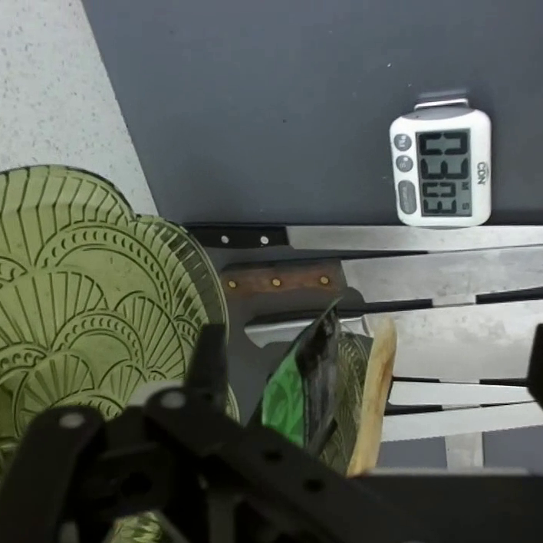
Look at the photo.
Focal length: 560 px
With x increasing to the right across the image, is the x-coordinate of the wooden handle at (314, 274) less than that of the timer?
yes
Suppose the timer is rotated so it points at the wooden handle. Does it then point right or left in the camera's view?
left
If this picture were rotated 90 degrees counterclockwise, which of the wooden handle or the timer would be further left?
the timer
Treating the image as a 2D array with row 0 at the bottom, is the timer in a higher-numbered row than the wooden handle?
yes
